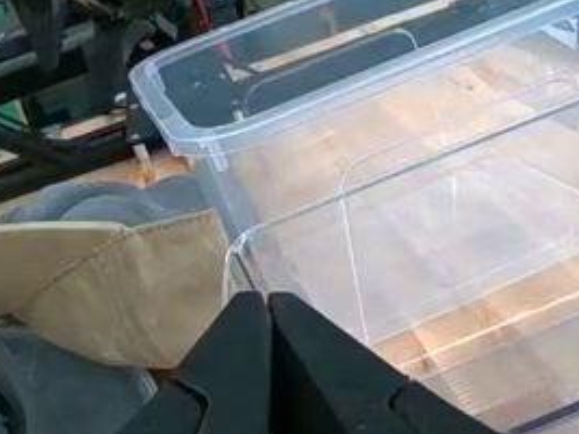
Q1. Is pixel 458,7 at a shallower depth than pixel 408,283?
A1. no

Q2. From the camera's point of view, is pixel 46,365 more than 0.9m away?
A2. no

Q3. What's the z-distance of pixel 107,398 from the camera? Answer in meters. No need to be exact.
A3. 0.35m

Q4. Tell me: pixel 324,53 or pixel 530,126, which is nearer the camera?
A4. pixel 530,126

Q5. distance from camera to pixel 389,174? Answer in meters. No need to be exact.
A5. 0.33m

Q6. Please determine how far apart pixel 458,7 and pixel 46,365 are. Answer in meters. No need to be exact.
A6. 0.35m

